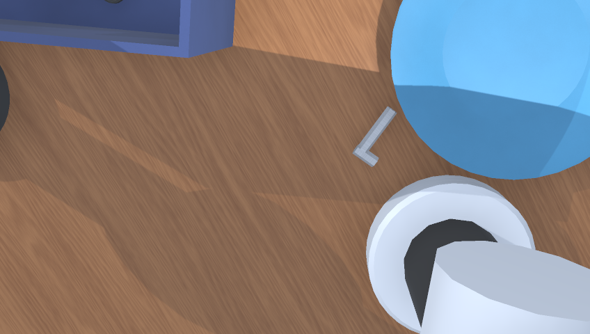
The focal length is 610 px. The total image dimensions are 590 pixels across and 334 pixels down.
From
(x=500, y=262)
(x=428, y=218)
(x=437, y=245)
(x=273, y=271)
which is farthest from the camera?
(x=273, y=271)

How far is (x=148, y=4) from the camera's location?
487 mm

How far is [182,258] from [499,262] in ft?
0.947

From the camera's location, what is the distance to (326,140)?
0.509 metres

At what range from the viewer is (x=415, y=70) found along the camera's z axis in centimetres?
47.9

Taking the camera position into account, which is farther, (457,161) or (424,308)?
(457,161)

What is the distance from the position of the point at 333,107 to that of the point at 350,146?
36 mm

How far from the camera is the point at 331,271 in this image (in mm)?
536

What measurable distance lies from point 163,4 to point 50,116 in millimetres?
136

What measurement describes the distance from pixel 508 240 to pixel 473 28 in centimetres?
17.0

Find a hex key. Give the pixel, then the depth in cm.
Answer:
[373,137], 49.8 cm

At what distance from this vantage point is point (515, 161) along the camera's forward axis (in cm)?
48.9

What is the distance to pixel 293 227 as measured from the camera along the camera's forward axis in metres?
0.528

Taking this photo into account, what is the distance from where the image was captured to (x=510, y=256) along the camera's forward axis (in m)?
0.363

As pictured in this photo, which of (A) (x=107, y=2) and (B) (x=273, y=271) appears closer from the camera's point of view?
(A) (x=107, y=2)

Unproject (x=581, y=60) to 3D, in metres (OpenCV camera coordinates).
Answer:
(0.227, -0.084, 0.482)

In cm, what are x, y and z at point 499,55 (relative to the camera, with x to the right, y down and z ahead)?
(16.2, -8.9, 48.3)

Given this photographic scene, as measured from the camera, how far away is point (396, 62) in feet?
1.544
